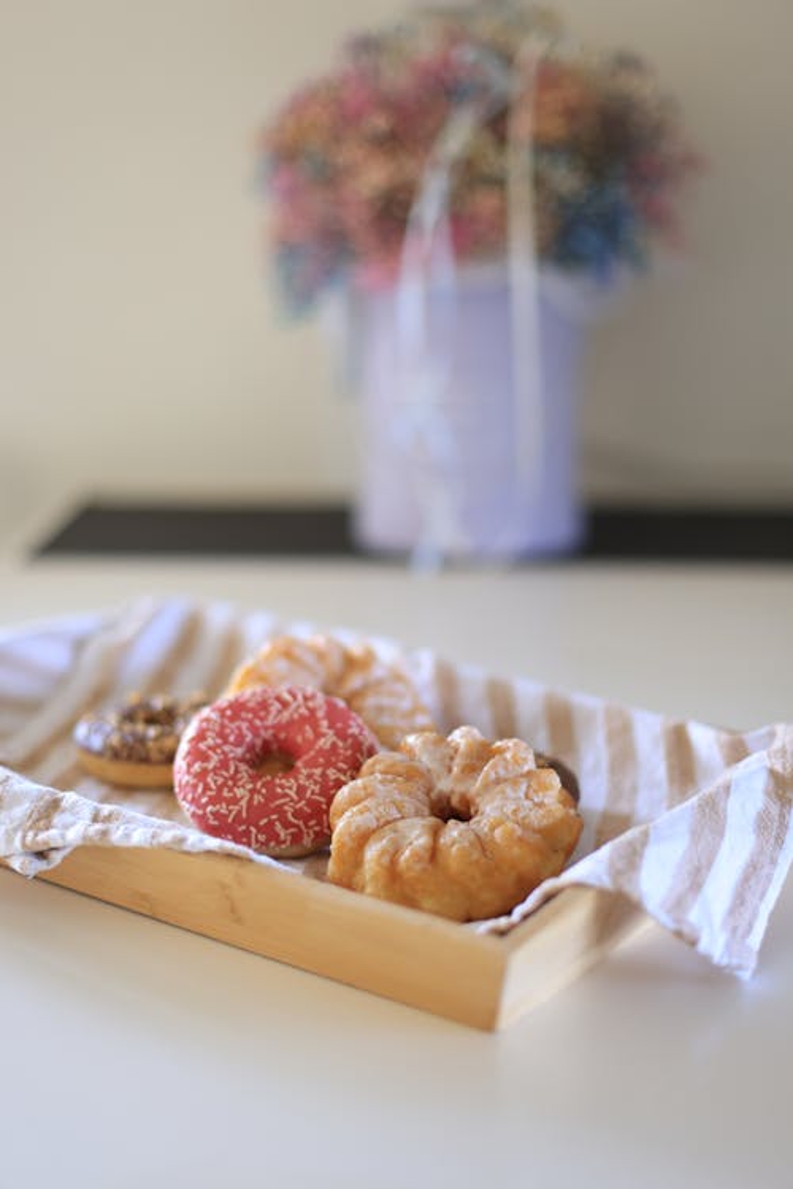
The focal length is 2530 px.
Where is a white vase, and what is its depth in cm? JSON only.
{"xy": [470, 425], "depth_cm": 162.0}
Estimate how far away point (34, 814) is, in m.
1.001
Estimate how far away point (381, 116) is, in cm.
155.6
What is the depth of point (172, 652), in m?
1.270
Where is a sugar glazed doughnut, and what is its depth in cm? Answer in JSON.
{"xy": [452, 825], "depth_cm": 95.6}
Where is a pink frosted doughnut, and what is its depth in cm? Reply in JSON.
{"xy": [249, 776], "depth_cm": 103.7}
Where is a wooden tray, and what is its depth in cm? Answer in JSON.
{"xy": [362, 928], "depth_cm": 91.7}
